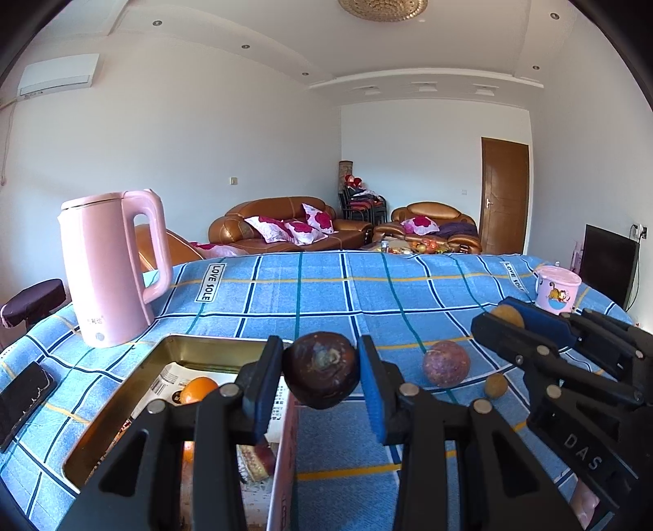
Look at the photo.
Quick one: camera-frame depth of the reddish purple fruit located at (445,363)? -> 8.0 in.
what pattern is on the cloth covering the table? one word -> plaid
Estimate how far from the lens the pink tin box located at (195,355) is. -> Roughly 9.6 in from the viewpoint.
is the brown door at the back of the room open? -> No, it's closed.
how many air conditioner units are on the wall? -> just one
